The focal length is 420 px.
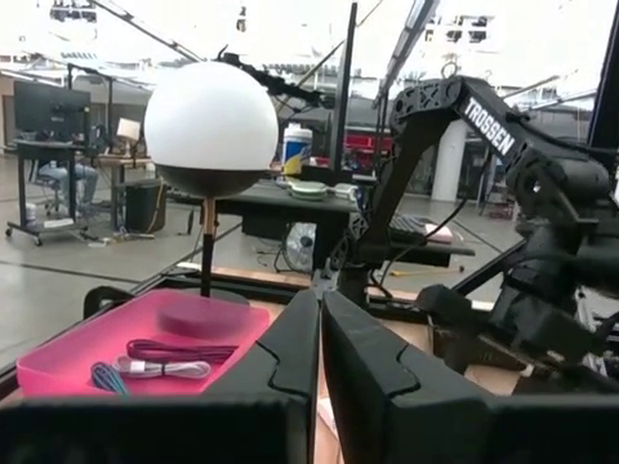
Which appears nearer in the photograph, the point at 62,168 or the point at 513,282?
the point at 513,282

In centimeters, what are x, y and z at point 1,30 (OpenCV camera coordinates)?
(-364.8, -239.4, 468.0)

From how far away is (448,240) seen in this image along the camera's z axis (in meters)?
1.217

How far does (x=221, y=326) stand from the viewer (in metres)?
0.634

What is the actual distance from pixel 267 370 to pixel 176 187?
654mm

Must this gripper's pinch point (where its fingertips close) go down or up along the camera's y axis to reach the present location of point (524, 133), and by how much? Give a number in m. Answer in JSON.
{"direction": "up", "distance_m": 0.120}

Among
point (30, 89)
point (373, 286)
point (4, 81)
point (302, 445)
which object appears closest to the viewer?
point (302, 445)

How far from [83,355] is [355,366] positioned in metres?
0.535

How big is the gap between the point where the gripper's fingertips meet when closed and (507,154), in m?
0.400

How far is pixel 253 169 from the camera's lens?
0.655 metres

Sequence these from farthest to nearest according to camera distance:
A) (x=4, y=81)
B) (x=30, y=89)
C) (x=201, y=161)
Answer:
(x=4, y=81) > (x=30, y=89) > (x=201, y=161)

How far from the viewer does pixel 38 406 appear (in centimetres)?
3.3

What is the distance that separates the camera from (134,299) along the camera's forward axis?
0.631 metres

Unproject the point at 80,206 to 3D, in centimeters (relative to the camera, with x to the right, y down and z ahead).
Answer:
(-248.8, -27.2, 435.4)

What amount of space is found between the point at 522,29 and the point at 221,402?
5.382 m

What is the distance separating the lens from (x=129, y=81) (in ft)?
16.033

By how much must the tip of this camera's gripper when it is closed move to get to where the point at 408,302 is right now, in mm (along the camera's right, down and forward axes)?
(194, 122, 745)

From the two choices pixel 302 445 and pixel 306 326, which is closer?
pixel 302 445

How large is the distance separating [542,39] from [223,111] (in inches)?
194.91

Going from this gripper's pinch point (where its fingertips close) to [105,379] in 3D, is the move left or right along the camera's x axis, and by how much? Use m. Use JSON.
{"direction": "left", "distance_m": 0.244}

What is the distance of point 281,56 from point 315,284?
435.9cm

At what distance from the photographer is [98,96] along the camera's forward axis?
16.086ft

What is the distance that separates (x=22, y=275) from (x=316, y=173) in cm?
275.5

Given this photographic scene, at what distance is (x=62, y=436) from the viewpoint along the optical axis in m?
0.033

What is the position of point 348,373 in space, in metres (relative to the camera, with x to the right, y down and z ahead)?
(0.007, 0.026, 0.078)

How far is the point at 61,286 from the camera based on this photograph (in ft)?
9.486
